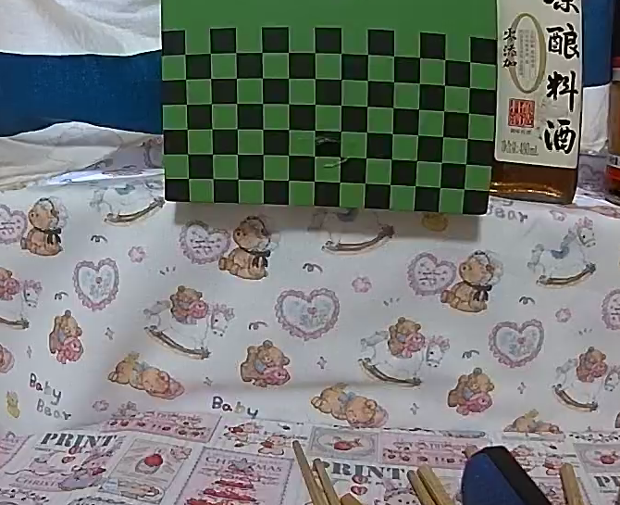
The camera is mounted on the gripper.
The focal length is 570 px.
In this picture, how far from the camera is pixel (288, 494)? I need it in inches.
The z-distance from the camera to pixel (288, 494) is 10.9 inches.

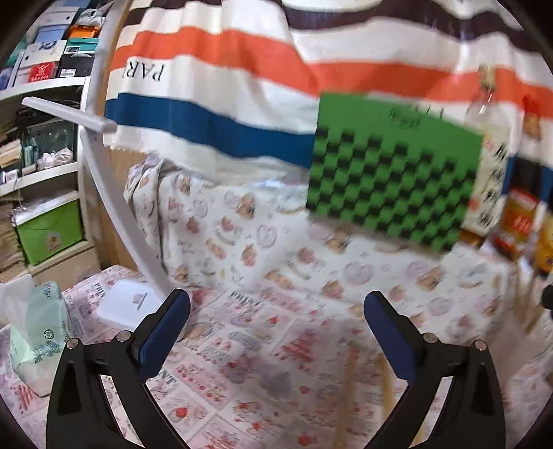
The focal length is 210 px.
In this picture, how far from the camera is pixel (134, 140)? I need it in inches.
The z-distance from the camera to pixel (134, 140) is 12.2 inches.

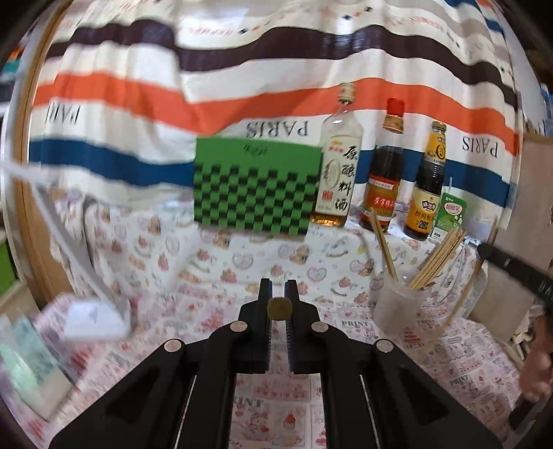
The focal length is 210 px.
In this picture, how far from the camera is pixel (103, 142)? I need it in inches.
The z-distance from the camera to pixel (103, 142) is 10.1 inches.

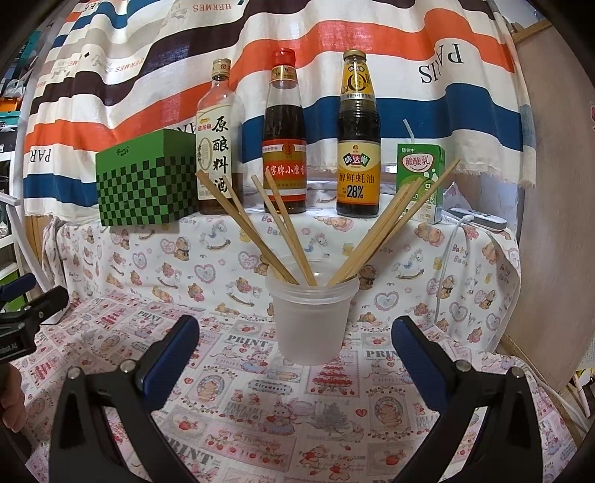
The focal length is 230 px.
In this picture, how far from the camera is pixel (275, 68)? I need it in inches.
The z-distance from the camera to pixel (275, 68) is 9.7 inches.

